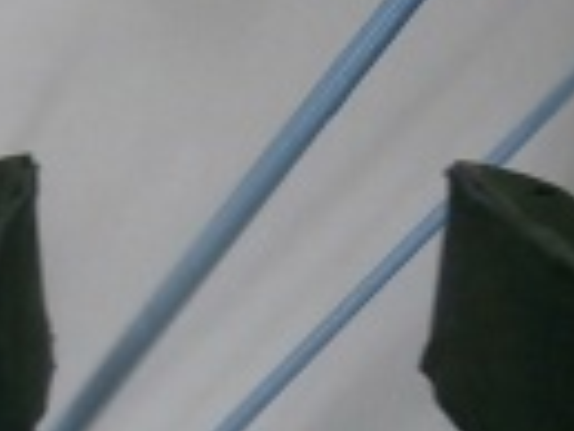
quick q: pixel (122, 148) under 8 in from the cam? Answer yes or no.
no
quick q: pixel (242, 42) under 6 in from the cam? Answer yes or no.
no
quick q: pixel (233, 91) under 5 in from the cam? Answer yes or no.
no
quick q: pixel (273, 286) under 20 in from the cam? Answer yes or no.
yes
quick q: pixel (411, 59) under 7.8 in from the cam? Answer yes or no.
no
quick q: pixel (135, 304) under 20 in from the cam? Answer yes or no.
yes
